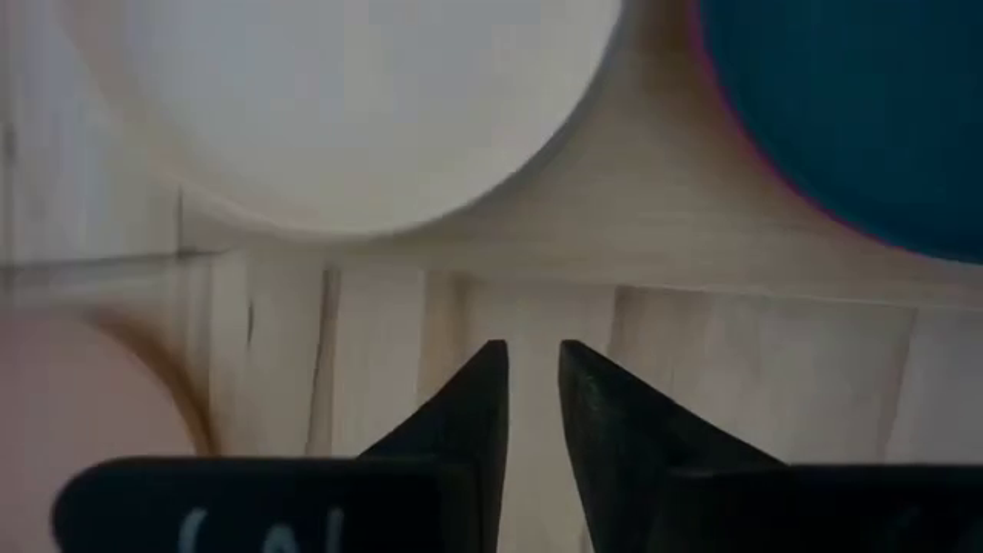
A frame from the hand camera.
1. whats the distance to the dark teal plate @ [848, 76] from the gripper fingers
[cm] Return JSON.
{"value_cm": 15.3}
